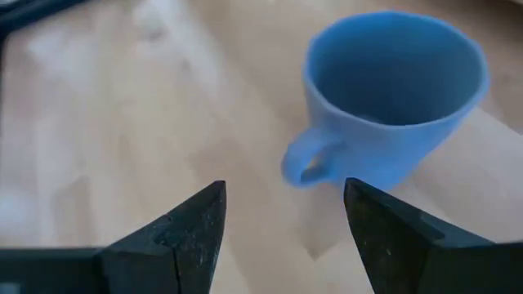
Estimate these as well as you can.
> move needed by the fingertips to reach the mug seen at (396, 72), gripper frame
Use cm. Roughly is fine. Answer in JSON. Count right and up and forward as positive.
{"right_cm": 8, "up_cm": 4, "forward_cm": 9}
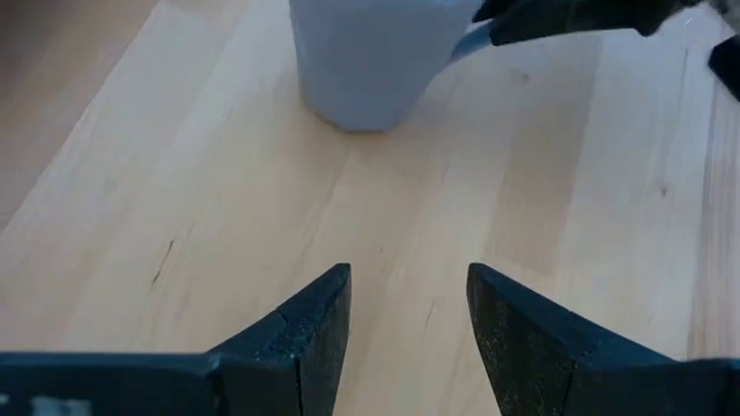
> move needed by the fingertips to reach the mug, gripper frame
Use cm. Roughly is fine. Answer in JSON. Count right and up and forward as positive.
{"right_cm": -1, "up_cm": 7, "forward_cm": 7}
